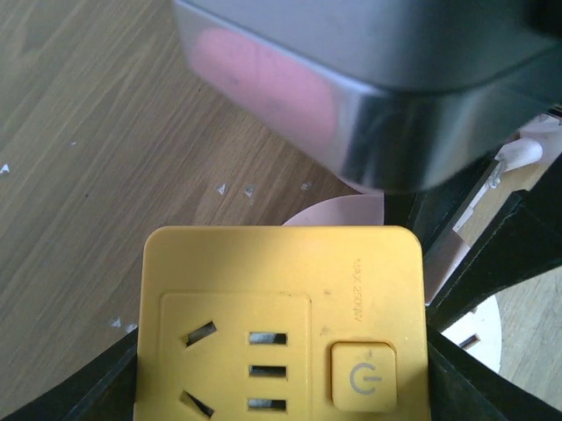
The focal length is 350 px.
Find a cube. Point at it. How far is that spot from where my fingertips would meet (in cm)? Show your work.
Where the fingertips would meet: at (282, 337), depth ≈ 9.5 cm
Cube: at (281, 290), depth ≈ 7.0 cm
Forward = object depth − fingertip depth = 7.0 − 9.5 = -2.5 cm
Right of the fingertips ≈ 0.0 cm
Down from the fingertips ≈ -1.9 cm
Total distance = √(forward² + right² + down²) = √((-2.5)² + 0.0² + (-1.9)²) = 3.1 cm
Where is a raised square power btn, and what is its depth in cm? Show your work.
Position in the image: (362, 376)
Edge pixels: (331, 378), (396, 378)
Span in the image = 396 − 331 = 65 px
Physical span ≈ 1.2 cm
Depth = focal length × physical span ÷ span in the image = 350 × 1.2 ÷ 65 = 6.5 cm
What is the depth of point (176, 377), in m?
0.07
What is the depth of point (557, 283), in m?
0.15
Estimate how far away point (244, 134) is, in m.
0.18
